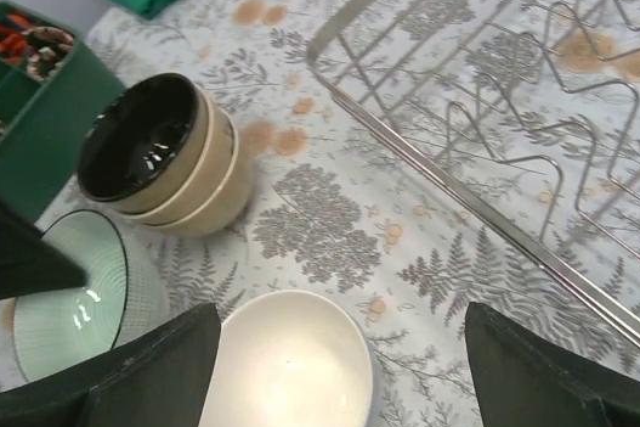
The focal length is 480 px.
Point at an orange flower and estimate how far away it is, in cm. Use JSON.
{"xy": [581, 56], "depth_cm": 36.2}
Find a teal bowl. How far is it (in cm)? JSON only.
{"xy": [62, 327], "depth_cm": 31.7}
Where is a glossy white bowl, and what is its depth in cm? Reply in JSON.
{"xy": [284, 421], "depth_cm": 31.8}
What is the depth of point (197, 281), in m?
0.412
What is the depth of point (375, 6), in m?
0.462
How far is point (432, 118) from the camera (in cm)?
38.9
